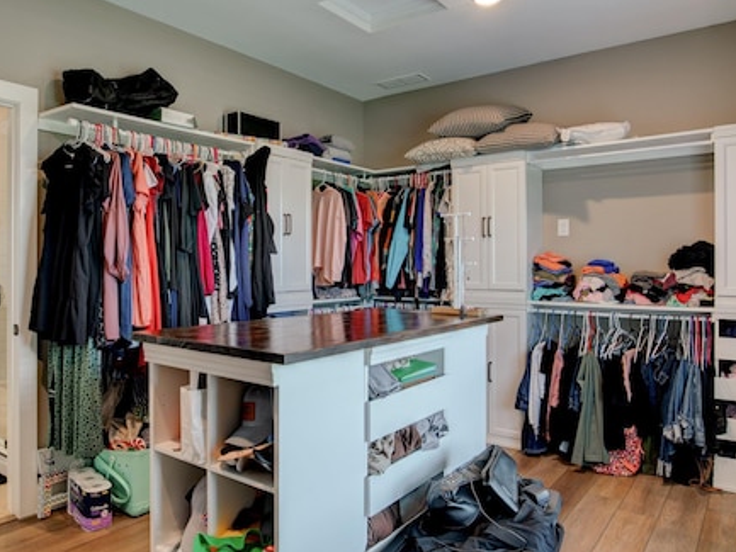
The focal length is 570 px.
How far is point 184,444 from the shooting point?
181 centimetres

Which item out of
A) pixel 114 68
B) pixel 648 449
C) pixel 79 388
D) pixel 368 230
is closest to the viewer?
pixel 79 388

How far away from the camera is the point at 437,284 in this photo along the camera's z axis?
441 cm

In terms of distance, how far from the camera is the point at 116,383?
9.37 feet

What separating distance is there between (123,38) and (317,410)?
2617 millimetres

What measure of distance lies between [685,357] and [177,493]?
9.91 feet

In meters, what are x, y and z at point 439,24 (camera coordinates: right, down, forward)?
(0.43, -1.55, 3.58)

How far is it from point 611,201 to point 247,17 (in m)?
2.73

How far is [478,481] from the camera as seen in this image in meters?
2.08

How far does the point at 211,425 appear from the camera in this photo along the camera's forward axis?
1769 mm

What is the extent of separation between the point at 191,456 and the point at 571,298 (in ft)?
9.82

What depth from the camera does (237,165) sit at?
11.0 feet

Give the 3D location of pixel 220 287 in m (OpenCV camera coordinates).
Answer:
(-0.84, 0.07, 3.16)

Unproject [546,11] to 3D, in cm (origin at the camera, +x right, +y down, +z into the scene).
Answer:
(103, -155, 345)

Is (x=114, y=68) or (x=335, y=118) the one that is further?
(x=335, y=118)

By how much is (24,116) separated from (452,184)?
2.84 m

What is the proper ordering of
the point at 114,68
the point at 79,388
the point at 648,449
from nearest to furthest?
the point at 79,388 → the point at 114,68 → the point at 648,449

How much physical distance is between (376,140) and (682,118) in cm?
234

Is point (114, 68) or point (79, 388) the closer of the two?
point (79, 388)

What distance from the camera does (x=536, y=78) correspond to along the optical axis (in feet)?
14.4

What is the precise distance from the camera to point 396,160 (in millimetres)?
5055

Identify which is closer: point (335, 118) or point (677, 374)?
point (677, 374)

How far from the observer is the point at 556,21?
3.60 meters
